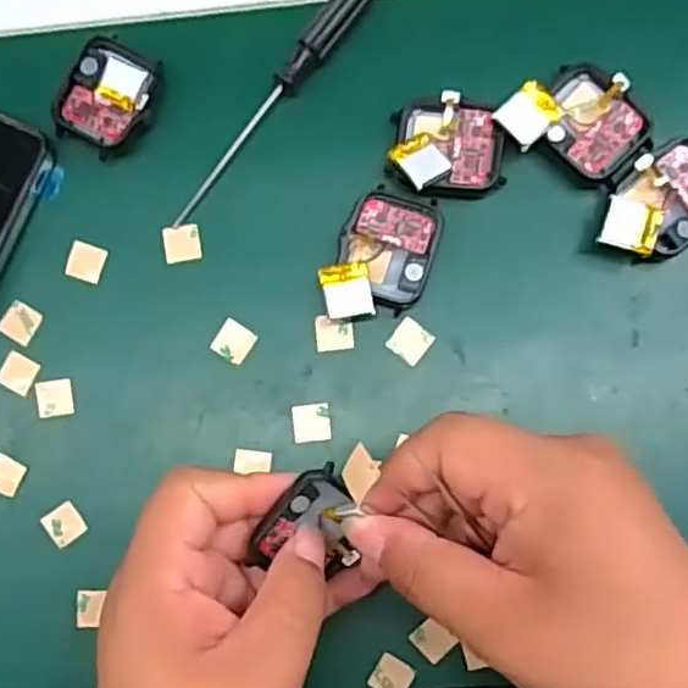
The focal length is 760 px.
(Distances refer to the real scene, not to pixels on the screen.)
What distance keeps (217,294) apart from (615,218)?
164 mm

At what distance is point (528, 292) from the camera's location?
32.3 cm

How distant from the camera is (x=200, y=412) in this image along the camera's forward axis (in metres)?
0.320

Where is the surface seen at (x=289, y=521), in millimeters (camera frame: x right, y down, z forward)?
(-20, 65, 271)

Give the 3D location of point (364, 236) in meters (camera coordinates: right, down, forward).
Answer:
(0.008, -0.044, 0.319)

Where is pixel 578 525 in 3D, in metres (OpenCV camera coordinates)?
(0.067, 0.052, 0.214)

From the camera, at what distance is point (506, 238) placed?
1.063 feet

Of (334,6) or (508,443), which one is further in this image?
(334,6)

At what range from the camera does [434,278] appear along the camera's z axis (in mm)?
323

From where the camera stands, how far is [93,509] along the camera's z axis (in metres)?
0.315

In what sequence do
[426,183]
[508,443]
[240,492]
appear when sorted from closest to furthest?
[508,443]
[240,492]
[426,183]

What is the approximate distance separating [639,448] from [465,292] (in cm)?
9.5

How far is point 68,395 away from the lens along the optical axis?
32.1 centimetres

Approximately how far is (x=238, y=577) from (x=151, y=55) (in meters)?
0.223

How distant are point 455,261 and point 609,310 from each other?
0.218ft

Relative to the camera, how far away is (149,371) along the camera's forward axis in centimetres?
32.3

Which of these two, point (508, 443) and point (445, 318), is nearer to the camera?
point (508, 443)

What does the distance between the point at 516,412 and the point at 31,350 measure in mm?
209

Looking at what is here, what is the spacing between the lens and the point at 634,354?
318mm

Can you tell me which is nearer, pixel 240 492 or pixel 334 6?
pixel 240 492

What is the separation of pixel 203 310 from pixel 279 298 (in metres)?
0.033

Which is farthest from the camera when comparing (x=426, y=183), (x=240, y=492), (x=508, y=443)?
(x=426, y=183)

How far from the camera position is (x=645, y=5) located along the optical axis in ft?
1.102
